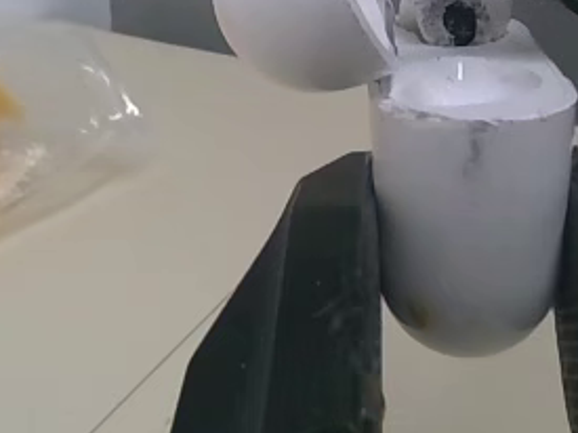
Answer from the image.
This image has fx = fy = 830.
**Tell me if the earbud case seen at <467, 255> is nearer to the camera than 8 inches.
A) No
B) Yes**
B

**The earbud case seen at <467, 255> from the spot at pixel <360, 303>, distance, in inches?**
0.6 inches.

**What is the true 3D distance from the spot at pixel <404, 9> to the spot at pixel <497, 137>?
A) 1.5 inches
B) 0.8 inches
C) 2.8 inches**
B

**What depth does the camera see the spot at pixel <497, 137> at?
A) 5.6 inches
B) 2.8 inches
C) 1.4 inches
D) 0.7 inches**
B

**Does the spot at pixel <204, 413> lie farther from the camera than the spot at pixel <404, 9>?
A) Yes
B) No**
B

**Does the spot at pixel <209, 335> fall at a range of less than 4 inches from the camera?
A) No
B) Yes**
B

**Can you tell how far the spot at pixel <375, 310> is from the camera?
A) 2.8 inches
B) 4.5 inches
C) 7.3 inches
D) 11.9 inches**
A

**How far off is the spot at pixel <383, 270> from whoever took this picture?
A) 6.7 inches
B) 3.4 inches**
B

